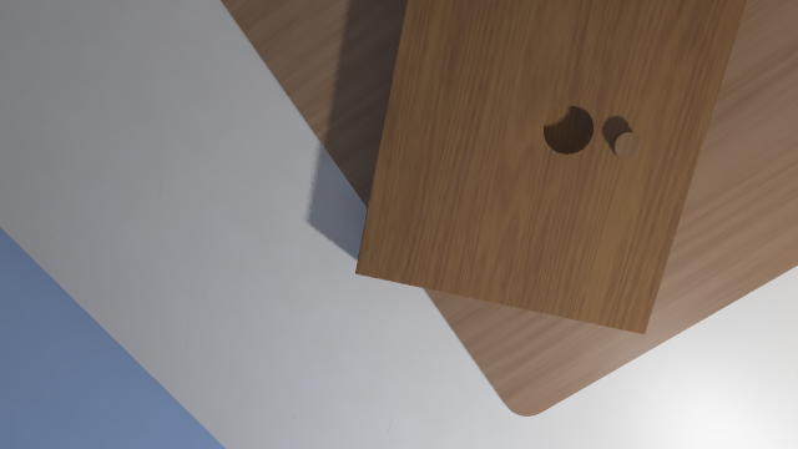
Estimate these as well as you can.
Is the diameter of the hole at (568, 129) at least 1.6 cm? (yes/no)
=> Yes.
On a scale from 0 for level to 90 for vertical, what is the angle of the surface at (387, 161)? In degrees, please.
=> 0
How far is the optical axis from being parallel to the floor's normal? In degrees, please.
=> 12
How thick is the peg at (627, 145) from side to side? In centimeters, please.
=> 1.5
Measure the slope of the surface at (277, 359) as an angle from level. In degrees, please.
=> 0
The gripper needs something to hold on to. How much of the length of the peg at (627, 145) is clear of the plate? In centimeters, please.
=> 0.7
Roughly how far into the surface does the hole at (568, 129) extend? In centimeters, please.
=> 1.2
